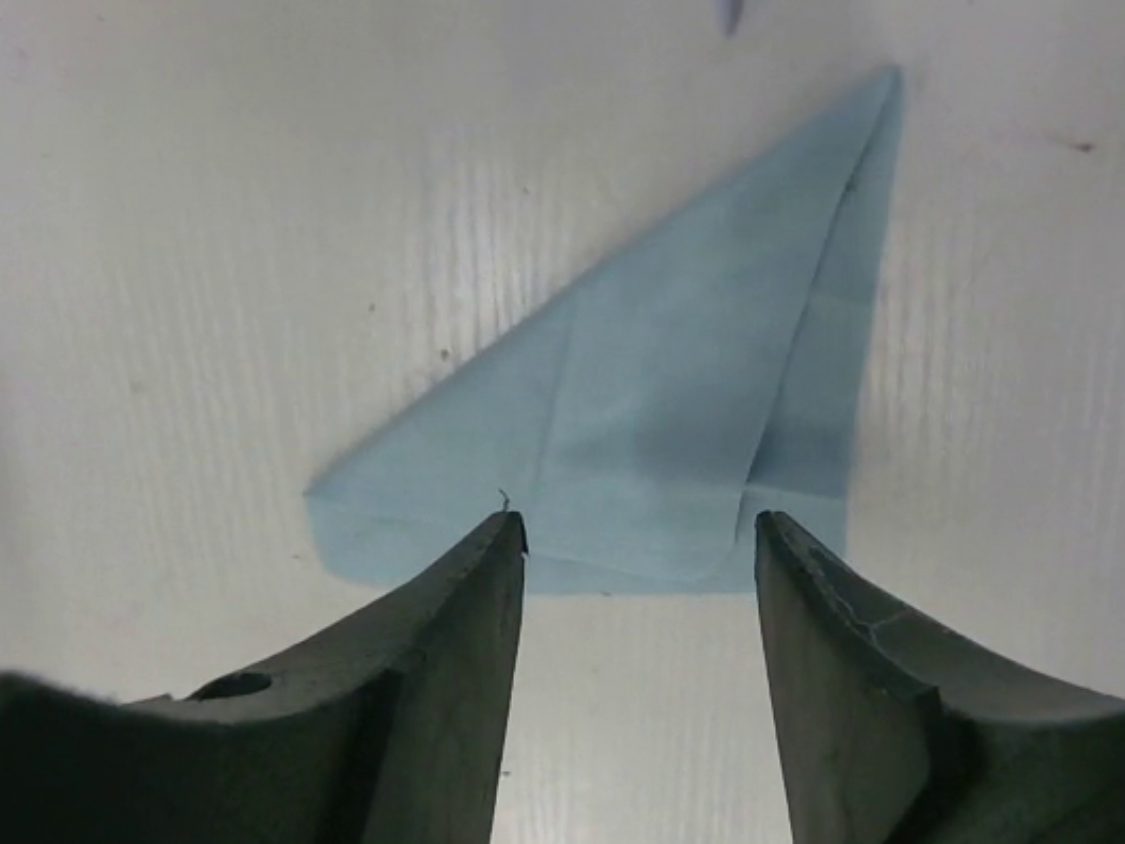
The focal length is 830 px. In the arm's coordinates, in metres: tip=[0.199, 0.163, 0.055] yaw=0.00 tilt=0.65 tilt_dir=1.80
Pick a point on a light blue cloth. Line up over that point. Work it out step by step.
Light blue cloth: at (676, 399)
Going straight down, the gripper lands at: (674, 453)
Offset right in the image ≈ 0.001 m
Offset up in the image ≈ 0.013 m
Image right, in the arm's axes = (cos(yaw), sin(yaw)) = (cos(0.00), sin(0.00)) = (1.000, 0.000)
Image up, in the arm's axes = (-sin(yaw), cos(yaw)) = (0.000, 1.000)
Move = offset right * image right + offset up * image up = 0.001 * (1.000, 0.000) + 0.013 * (0.000, 1.000) = (0.001, 0.013) m
New position = tip + move = (0.199, 0.163) + (0.001, 0.013) = (0.200, 0.176) m
Distance to move = sqrt(0.001^2 + 0.013^2) = 0.013 m
Lined up already (within 0.02 m)? 0.013 < 0.02, so yes
